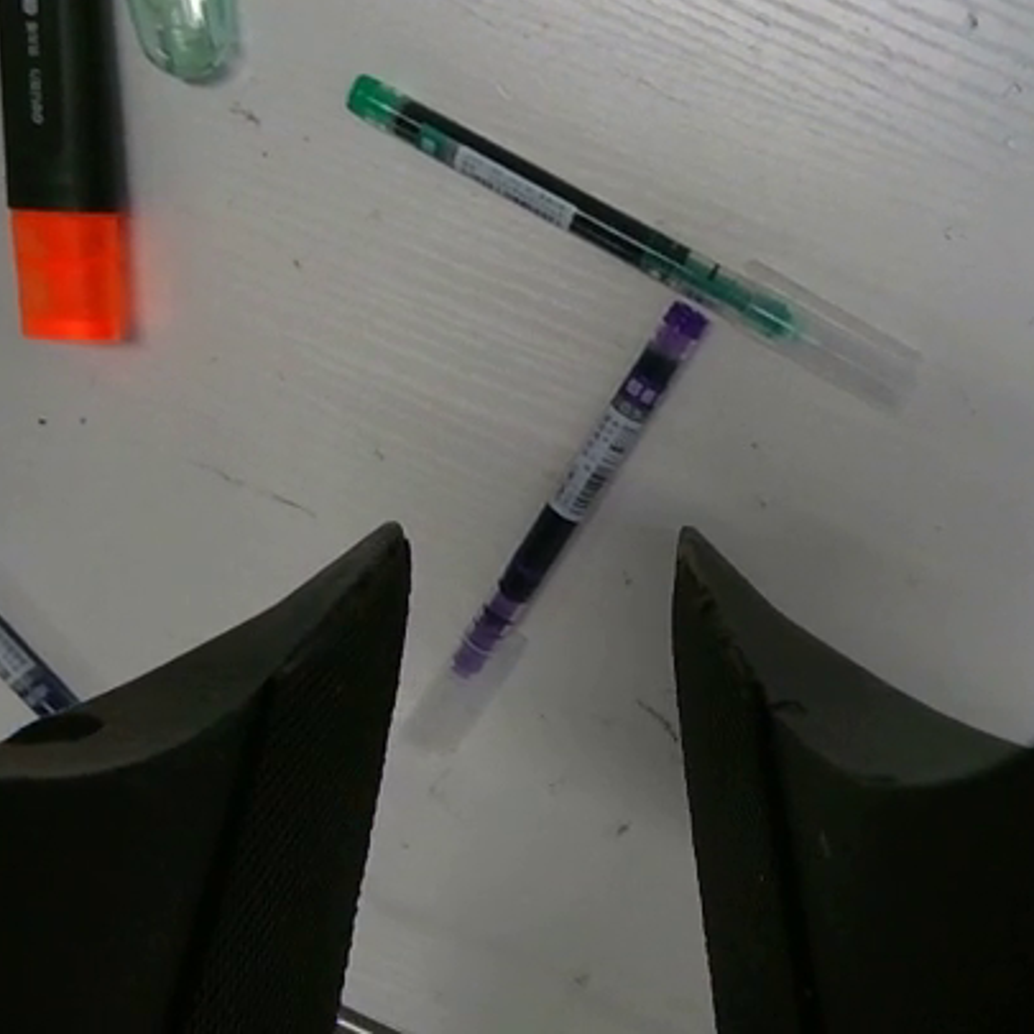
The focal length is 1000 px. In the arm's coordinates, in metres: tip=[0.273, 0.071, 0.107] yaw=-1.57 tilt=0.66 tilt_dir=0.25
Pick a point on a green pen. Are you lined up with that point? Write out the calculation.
Green pen: pixel (838, 345)
Where the gripper would land if lowered straight down: (626, 411)
Offset right in the image ≈ 0.047 m
Offset up in the image ≈ 0.017 m
Image right, in the arm's axes = (cos(yaw), sin(yaw)) = (cos(-1.57), sin(-1.57)) = (0.001, -1.000)
Image up, in the arm's axes = (-sin(yaw), cos(yaw)) = (1.000, 0.001)
Move = offset right × image right + offset up × image up = 0.047 × (0.001, -1.000) + 0.017 × (1.000, 0.001) = (0.017, -0.047) m
Target = tip + move = (0.273, 0.071) + (0.017, -0.047) = (0.290, 0.024) m
Length of the move = √(0.017² + (-0.047)²) = 0.050 m
Lined up (within 0.02 m)? 0.050 ≥ 0.02, so no
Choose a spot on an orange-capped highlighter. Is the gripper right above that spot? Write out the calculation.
Orange-capped highlighter: pixel (59, 100)
Where the gripper would land if lowered straight down: (626, 411)
Offset right in the image ≈ -0.135 m
Offset up in the image ≈ 0.071 m
Image right, in the arm's axes = (cos(yaw), sin(yaw)) = (cos(-1.57), sin(-1.57)) = (0.001, -1.000)
Image up, in the arm's axes = (-sin(yaw), cos(yaw)) = (1.000, 0.001)
Move = offset right × image right + offset up × image up = -0.135 × (0.001, -1.000) + 0.071 × (1.000, 0.001) = (0.071, 0.135) m
Target = tip + move = (0.273, 0.071) + (0.071, 0.135) = (0.344, 0.206) m
Length of the move = √(0.071² + 0.135²) = 0.153 m
Lined up (within 0.02 m)? 0.153 ≥ 0.02, so no
